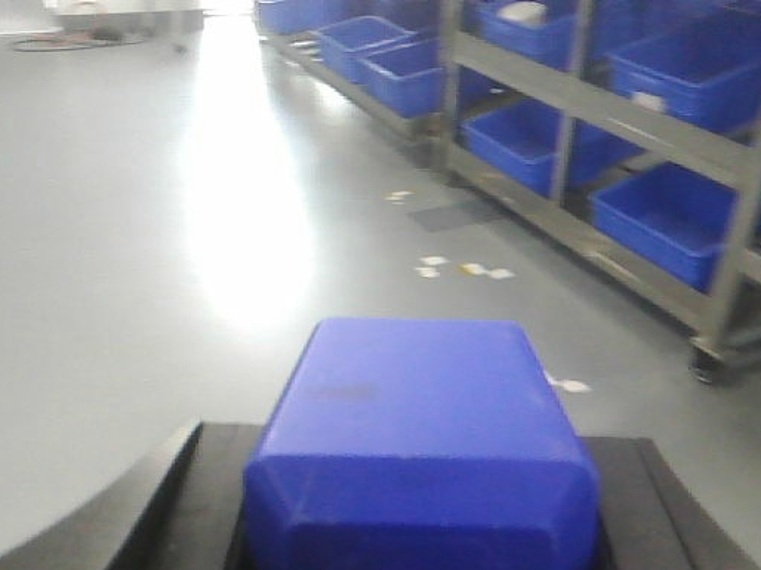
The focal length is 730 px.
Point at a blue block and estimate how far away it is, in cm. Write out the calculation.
Position in the image: (421, 477)
Edge pixels: (246, 514), (595, 514)
Apparent size = 595 - 246 = 349 px
Real size ≈ 4.1 cm
Distance from the camera = focal length * real size / apparent size = 730 * 4.1 / 349 = 8.6 cm
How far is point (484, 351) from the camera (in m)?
0.115
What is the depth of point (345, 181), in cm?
281.1
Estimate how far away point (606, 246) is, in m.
2.016
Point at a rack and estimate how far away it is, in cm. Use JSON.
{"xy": [739, 166], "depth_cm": 148.6}
